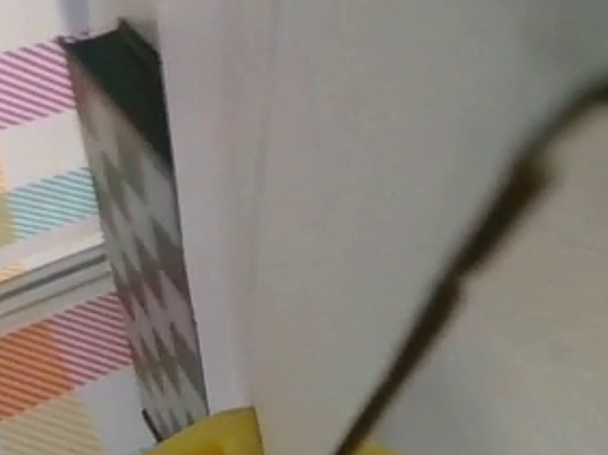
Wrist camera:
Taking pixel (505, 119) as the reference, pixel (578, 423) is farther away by 4 centimetres.
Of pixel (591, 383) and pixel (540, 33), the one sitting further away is pixel (591, 383).
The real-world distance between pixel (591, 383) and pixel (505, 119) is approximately 8 centimetres.
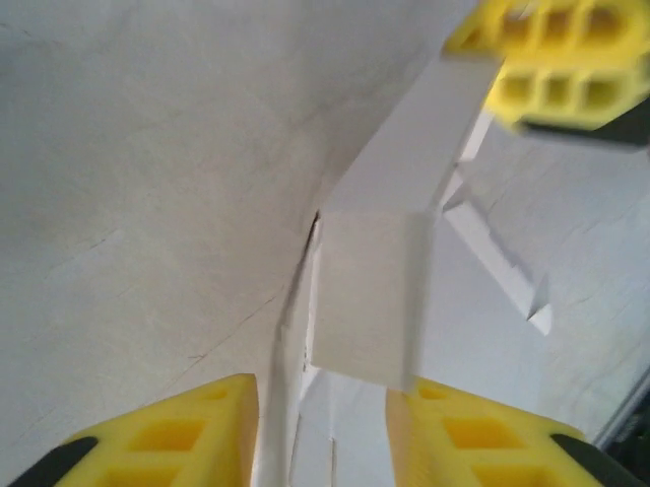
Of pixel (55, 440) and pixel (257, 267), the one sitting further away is pixel (257, 267).
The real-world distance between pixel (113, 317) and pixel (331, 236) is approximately 16 centimetres.
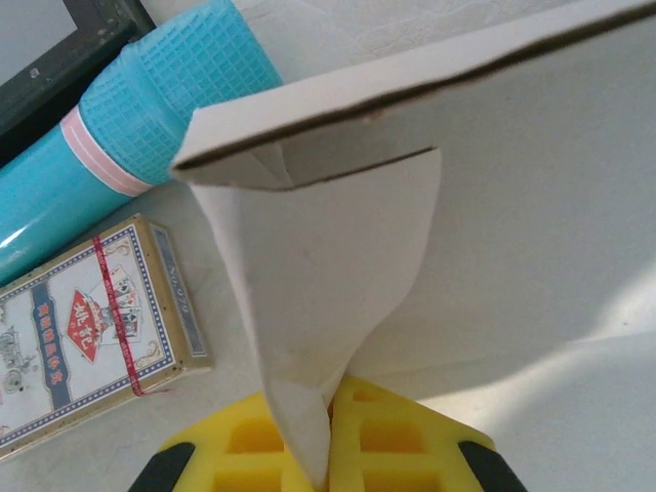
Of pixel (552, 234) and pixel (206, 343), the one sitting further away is pixel (206, 343).
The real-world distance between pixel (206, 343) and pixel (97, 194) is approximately 6 centimetres.
